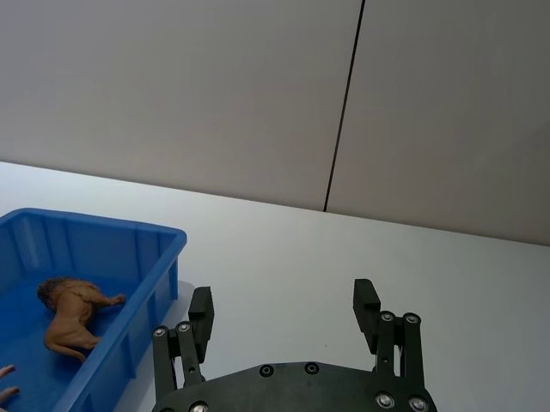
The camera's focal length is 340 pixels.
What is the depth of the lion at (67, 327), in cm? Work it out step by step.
Physical size ≈ 6.6 cm
Opposite edges: (58, 352), (86, 281)
Size in the image = √((86 - 58)² + (352 - 281)²) = 76 px
Distance from the camera = focal length × physical size / size in the image = 340 × 6.6 / 76 = 29.5 cm
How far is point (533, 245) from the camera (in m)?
0.54
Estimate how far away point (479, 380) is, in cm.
30.5
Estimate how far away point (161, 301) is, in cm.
31.5
